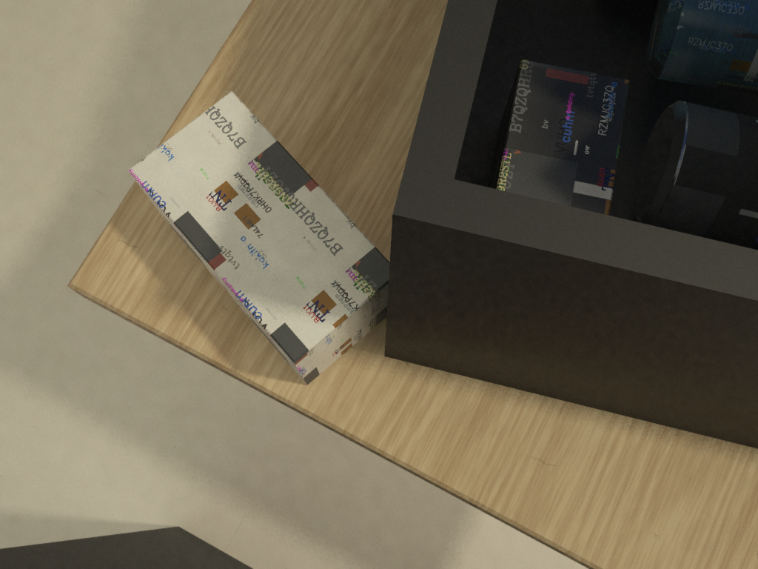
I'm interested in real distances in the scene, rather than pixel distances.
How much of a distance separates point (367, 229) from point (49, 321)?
0.81 metres

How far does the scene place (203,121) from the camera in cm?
38.5

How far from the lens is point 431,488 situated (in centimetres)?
106.1

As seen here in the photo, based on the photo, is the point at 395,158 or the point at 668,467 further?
the point at 395,158

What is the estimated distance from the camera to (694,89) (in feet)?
1.53

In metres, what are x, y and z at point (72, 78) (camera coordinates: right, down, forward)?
(-0.457, -0.306, 1.212)

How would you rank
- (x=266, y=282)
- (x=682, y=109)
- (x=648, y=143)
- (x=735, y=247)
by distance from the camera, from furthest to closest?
1. (x=648, y=143)
2. (x=682, y=109)
3. (x=266, y=282)
4. (x=735, y=247)

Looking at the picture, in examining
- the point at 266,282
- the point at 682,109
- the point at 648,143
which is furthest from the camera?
the point at 648,143

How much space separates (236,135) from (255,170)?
0.066 ft

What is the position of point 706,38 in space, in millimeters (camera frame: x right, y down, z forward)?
(156, -117, 388)

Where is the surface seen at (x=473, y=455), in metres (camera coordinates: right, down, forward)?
(0.048, 0.087, 0.417)

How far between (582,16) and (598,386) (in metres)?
0.23

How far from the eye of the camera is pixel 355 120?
465 mm

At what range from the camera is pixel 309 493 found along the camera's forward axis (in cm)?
105.9

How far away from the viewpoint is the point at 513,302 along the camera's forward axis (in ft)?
0.89

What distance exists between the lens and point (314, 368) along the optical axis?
1.321 feet

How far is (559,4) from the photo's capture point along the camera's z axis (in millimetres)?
481

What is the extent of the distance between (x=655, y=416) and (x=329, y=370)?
6.55 inches

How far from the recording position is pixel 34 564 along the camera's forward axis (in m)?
0.56

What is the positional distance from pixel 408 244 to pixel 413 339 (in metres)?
0.14

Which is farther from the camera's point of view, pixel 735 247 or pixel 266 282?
pixel 266 282

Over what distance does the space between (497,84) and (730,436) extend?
22.7 centimetres
